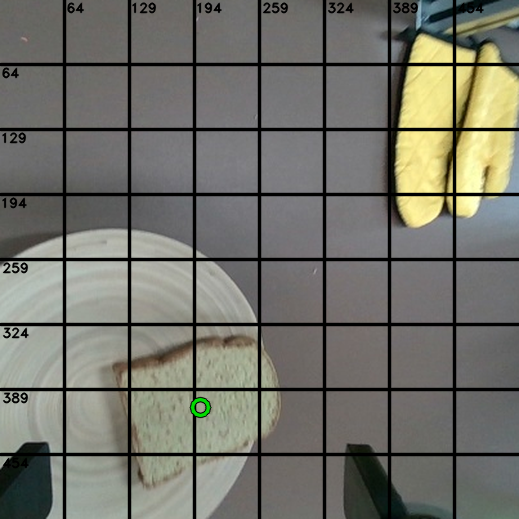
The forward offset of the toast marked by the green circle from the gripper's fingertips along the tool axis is 28.7 centimeters.
